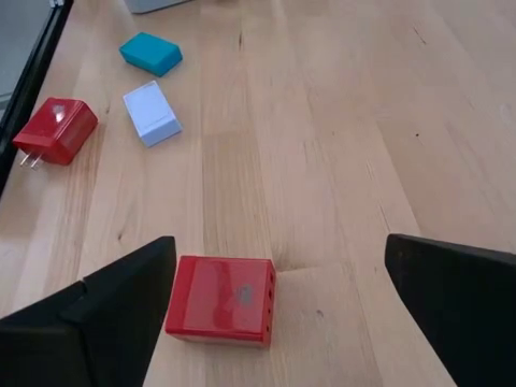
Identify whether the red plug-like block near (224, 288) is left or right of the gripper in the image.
left

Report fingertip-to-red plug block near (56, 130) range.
0.271 metres

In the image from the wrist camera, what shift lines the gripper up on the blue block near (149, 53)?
left 0.118 metres; up 0.064 metres

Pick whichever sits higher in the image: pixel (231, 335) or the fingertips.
the fingertips

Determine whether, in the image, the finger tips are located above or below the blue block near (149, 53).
below

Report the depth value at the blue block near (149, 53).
0.358 metres

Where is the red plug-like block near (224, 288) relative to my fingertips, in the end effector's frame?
left 0.027 metres; down 0.063 metres; forward 0.067 metres

